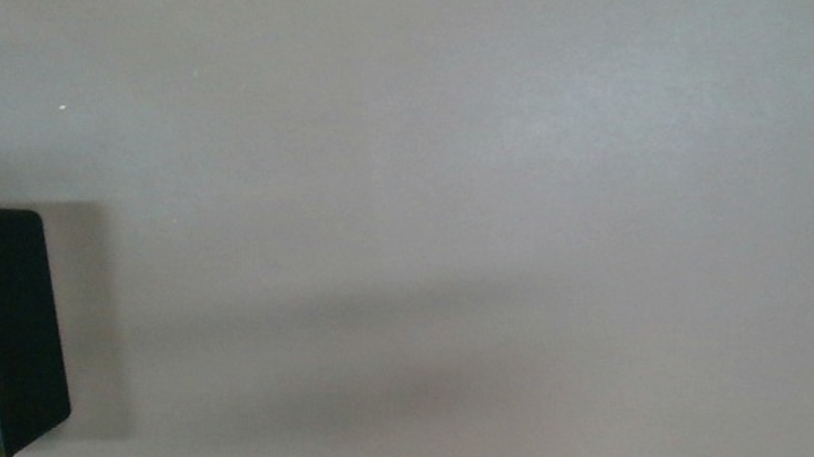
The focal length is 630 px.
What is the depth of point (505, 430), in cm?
65.0
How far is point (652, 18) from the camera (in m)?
0.566
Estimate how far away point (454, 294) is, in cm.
62.4
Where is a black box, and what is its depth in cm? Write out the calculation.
Location: (17, 347)
Opposite edges: (21, 211), (21, 448)
Size in the image = 448 - 211 = 237 px
Physical size ≈ 22.4 cm
Depth = focal length * physical size / size in the image = 630 * 22.4 / 237 = 59.5 cm
